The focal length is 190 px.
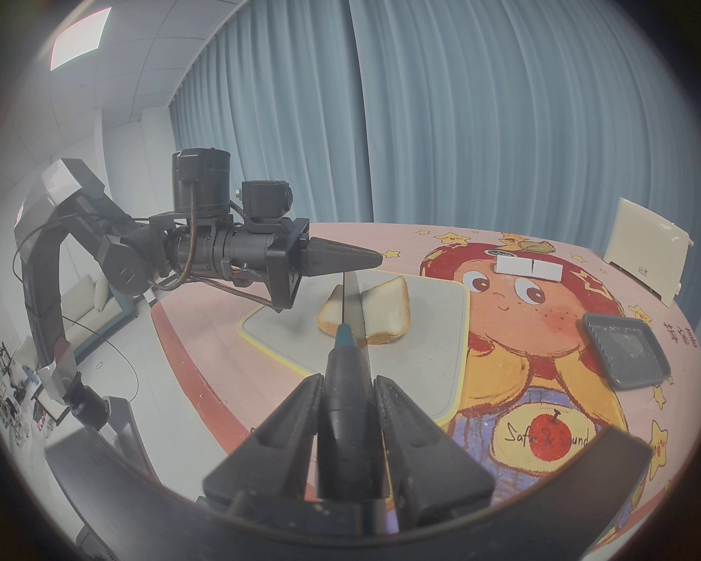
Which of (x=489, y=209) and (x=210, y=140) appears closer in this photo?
(x=489, y=209)

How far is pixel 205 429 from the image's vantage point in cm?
11.3

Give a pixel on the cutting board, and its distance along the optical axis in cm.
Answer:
(431, 344), 16.9 cm

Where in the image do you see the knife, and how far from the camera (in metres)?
[351, 344], 0.097 metres

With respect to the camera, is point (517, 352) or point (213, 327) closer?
point (517, 352)

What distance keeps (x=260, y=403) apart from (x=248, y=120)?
1.858 meters

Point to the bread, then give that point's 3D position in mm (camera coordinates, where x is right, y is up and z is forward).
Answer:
(383, 310), at (34, -32, 193)

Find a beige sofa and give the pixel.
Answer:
[81, 293]

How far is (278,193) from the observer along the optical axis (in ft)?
0.462

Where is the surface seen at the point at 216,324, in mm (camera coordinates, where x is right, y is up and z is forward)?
(-196, -66, 238)

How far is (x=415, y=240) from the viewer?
0.424 meters

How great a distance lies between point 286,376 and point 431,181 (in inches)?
41.07

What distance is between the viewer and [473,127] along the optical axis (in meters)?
0.630

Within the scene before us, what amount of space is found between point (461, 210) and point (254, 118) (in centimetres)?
161.6

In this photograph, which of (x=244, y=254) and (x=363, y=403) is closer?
(x=363, y=403)

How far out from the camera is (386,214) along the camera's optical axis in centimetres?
102.6

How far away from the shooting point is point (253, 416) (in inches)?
4.97

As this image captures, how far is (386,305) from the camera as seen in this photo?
19.5cm

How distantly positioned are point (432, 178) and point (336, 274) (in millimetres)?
871

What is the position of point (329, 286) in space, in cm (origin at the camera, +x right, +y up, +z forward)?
(-3.3, -1.0, 28.4)

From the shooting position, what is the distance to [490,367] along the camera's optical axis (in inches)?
5.32
